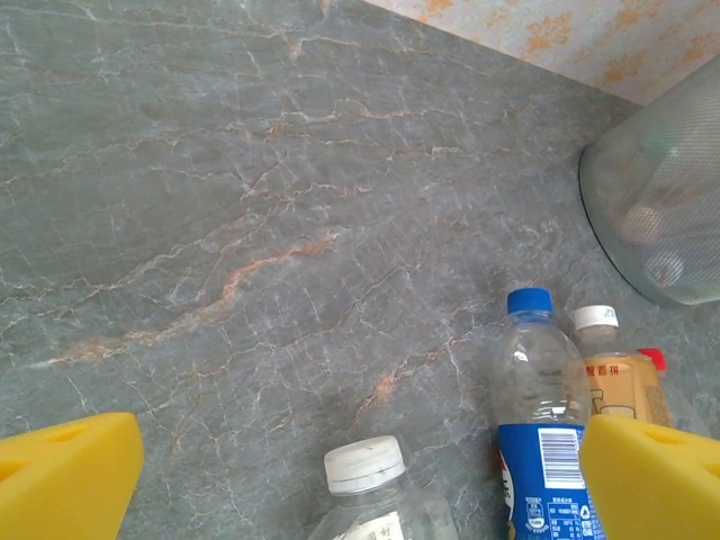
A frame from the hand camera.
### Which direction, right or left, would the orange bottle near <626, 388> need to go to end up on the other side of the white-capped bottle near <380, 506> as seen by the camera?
left

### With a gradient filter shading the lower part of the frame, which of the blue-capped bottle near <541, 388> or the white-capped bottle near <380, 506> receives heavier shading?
the white-capped bottle

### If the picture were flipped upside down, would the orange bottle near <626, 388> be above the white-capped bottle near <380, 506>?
no

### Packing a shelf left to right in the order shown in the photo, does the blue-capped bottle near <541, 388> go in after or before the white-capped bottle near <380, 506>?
after

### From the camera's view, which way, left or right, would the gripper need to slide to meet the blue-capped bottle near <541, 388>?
right

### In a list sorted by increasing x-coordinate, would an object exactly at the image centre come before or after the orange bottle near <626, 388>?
before

